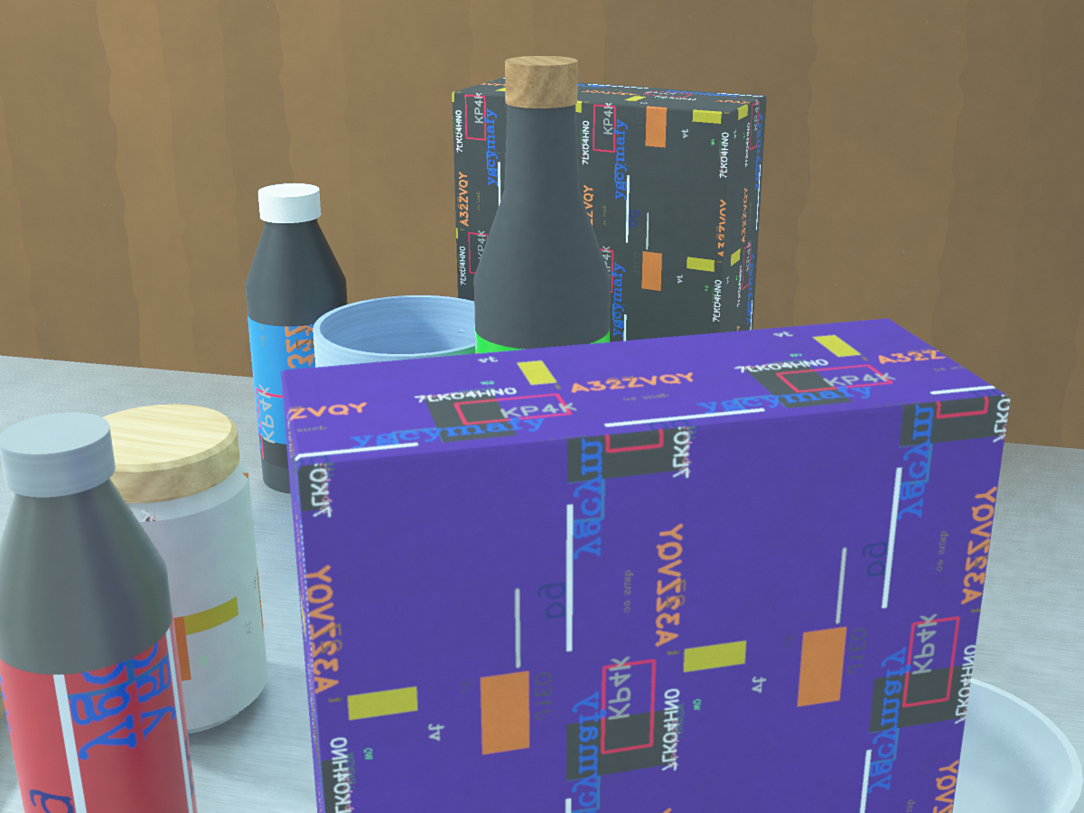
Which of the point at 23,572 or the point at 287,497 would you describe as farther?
the point at 287,497

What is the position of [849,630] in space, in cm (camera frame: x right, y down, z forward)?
(7.3, 5.3, 31.6)

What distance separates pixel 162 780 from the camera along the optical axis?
0.404 m

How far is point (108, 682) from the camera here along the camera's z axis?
1.249 feet

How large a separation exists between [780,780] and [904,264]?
0.708 metres

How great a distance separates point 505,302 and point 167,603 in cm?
21.6

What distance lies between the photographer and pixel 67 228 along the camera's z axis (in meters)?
1.131

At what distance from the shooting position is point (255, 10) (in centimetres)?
102.1

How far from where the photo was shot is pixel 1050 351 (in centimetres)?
97.5

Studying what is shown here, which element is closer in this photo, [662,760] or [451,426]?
[451,426]

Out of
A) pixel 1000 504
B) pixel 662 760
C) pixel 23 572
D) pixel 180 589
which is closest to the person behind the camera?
pixel 662 760

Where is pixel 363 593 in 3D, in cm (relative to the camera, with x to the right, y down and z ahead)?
(-3.8, 4.0, 28.2)

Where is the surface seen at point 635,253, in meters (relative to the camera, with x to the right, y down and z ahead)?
(0.047, -0.076, 0.662)

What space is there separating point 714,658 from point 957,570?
0.063 m

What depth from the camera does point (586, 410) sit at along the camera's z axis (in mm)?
295

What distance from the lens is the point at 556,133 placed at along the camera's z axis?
54.5 cm

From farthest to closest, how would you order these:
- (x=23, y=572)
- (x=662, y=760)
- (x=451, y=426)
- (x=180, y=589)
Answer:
1. (x=180, y=589)
2. (x=23, y=572)
3. (x=662, y=760)
4. (x=451, y=426)

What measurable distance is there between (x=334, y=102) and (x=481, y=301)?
519 millimetres

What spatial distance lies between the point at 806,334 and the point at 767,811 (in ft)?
0.396

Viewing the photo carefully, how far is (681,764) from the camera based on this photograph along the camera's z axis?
31.9 centimetres

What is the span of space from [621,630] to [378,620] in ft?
0.182

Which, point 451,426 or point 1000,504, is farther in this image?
point 1000,504

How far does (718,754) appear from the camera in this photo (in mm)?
321
